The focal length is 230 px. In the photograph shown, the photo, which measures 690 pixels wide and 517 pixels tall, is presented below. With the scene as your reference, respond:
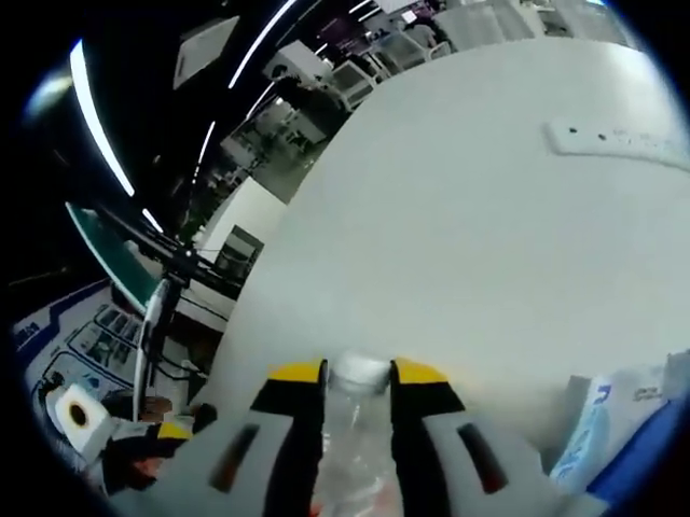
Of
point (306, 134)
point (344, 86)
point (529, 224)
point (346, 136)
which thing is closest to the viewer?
point (529, 224)

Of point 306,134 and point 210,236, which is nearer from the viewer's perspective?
point 210,236

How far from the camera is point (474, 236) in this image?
0.15 m

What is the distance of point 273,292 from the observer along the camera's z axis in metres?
0.30

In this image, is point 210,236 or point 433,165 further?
point 210,236

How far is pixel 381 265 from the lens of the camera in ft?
0.63

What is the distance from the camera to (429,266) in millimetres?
160

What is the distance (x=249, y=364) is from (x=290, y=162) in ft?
15.55

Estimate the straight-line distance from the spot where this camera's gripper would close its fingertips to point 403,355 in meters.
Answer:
0.02

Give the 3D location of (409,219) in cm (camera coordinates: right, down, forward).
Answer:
(4.9, -3.8, 19.9)

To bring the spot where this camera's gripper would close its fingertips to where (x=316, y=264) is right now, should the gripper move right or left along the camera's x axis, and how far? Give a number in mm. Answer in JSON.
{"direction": "left", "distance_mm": 56}

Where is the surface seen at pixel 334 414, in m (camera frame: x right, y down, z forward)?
(-0.016, 0.116, 0.142)

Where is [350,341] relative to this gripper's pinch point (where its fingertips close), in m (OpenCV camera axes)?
(-0.015, 0.009, 0.043)

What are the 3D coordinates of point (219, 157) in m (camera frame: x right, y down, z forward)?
(-3.129, -2.386, 4.113)

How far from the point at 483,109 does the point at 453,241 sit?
20.9 cm

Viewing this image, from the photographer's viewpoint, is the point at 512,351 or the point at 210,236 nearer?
the point at 512,351

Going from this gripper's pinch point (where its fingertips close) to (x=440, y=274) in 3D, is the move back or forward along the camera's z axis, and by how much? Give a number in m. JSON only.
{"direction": "forward", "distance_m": 0.024}

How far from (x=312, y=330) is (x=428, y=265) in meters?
0.12

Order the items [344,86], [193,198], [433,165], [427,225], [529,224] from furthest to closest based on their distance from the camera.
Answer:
[193,198], [344,86], [433,165], [427,225], [529,224]

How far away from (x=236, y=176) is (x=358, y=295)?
5501 millimetres

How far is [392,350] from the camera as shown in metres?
0.14

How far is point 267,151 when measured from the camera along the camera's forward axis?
4610mm

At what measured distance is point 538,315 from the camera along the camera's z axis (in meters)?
0.09

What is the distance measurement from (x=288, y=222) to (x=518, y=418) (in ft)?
1.35

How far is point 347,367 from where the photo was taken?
0.11 meters

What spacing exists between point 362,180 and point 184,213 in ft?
17.83

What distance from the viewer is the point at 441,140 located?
228 mm
